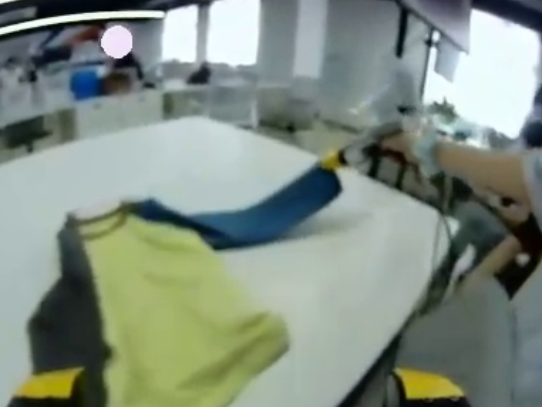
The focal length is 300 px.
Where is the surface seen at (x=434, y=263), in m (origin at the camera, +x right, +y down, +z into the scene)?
(0.331, 0.108, 0.535)

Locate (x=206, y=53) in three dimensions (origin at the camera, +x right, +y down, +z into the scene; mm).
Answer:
(-1260, -3259, 5814)

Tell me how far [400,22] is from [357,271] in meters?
0.90

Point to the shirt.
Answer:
[161, 329]

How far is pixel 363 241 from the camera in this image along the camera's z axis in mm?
569

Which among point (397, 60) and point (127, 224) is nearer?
point (127, 224)

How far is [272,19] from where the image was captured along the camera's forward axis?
4.01 meters

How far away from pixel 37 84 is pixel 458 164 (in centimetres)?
259.1

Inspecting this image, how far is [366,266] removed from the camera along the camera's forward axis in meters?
0.50

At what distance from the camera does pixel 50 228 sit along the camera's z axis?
0.47 metres

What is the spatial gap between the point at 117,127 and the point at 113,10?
17.563ft

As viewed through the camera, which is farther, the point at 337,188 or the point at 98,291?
the point at 337,188

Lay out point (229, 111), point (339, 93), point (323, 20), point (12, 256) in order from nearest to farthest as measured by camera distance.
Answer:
point (12, 256) < point (229, 111) < point (323, 20) < point (339, 93)

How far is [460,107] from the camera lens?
328.8cm

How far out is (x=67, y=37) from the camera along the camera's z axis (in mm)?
4828

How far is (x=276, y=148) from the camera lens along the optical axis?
40.32 inches

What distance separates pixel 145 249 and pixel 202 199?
0.20m

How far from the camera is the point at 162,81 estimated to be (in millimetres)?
2596
